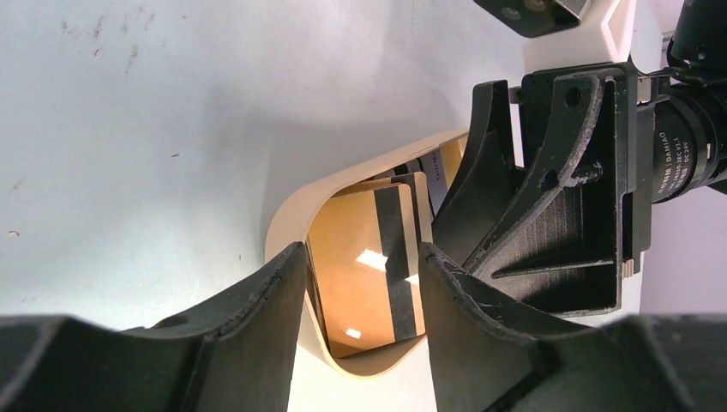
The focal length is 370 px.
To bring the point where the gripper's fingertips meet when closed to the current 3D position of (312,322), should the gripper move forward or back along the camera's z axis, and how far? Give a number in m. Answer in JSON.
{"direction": "forward", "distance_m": 0.019}

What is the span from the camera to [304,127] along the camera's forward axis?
204 mm

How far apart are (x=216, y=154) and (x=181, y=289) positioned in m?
0.06

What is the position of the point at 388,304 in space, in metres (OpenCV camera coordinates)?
(0.013, 0.052, 0.199)

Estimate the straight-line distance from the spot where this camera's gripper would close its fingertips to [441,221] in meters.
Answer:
0.06

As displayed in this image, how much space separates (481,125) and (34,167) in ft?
0.64

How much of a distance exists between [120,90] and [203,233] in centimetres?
6.8

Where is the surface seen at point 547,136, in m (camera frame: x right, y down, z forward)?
(0.075, -0.029, 0.150)

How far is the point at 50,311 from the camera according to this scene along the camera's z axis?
0.445 feet

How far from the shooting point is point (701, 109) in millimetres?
171

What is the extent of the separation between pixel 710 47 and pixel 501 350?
199 millimetres

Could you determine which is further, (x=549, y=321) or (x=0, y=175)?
(x=0, y=175)

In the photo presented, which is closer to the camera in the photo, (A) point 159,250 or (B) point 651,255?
(A) point 159,250

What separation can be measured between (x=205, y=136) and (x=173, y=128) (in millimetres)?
14

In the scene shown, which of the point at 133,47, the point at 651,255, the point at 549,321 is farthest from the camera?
the point at 651,255

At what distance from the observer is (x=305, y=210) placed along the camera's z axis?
17.2 centimetres

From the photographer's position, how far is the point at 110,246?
147 mm

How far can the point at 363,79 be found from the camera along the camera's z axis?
23.1 cm

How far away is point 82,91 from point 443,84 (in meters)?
0.23

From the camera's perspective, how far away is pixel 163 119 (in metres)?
0.16

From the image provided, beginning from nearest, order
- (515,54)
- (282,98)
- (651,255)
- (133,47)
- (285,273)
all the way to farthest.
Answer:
(285,273)
(133,47)
(282,98)
(515,54)
(651,255)

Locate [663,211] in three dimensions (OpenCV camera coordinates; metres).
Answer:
(0.572, 0.008, 0.701)

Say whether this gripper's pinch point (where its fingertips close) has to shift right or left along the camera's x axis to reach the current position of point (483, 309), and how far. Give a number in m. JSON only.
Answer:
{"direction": "right", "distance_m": 0.028}

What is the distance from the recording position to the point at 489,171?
197 millimetres

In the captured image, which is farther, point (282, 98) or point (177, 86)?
point (282, 98)

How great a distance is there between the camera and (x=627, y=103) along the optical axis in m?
0.14

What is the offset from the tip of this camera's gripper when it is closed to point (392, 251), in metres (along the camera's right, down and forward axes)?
(0.016, 0.005, 0.047)
